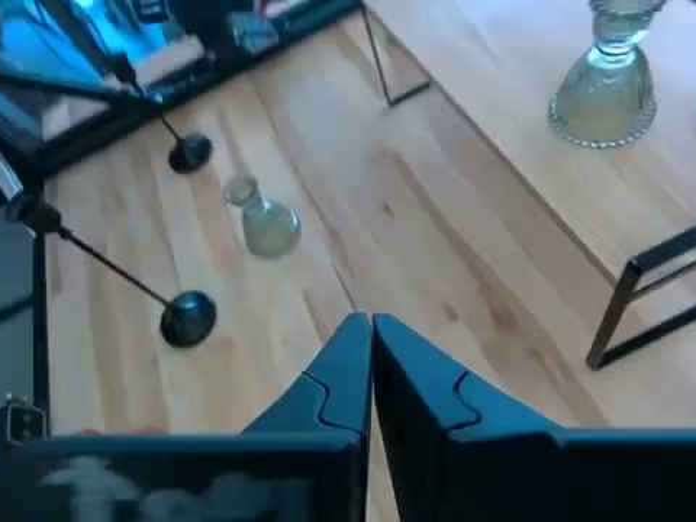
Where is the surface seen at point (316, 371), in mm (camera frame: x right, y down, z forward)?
(-5, 18, 75)

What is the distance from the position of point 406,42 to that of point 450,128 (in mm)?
153

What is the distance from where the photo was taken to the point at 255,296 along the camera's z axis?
53.2 centimetres

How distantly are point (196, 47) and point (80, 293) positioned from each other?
44.7cm

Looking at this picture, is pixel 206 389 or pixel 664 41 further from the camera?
pixel 206 389

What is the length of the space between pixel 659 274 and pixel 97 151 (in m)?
0.78

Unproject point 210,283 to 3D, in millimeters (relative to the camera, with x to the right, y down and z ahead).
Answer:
(-163, 27, 557)

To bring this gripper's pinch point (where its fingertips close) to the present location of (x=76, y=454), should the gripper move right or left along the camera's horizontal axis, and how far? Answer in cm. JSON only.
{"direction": "left", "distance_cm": 2.7}

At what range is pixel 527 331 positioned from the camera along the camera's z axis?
43.3 cm

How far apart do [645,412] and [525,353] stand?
0.10 m

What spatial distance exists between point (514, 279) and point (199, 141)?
1.569 feet

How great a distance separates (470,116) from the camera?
14.97 inches

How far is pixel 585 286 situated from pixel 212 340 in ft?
1.25

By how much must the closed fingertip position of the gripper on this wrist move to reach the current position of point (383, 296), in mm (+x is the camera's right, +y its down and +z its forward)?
(29, 18, 380)

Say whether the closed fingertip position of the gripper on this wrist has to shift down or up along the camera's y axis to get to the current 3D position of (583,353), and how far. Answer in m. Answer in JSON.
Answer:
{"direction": "down", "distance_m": 0.061}

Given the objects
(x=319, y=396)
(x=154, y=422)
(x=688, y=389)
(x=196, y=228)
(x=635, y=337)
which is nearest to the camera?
(x=319, y=396)

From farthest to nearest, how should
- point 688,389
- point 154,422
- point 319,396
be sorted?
1. point 154,422
2. point 688,389
3. point 319,396

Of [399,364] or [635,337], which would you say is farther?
[635,337]

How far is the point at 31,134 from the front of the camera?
750 mm

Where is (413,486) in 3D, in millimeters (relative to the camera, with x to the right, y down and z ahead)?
(11, 37, 77)

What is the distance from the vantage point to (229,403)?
47.6cm

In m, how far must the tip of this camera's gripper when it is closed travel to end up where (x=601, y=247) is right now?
0.24

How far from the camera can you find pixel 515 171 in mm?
349

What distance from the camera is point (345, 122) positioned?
629 mm

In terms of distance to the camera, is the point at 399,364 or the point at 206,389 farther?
the point at 206,389

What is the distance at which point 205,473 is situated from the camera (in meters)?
0.03

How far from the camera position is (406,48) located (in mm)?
443
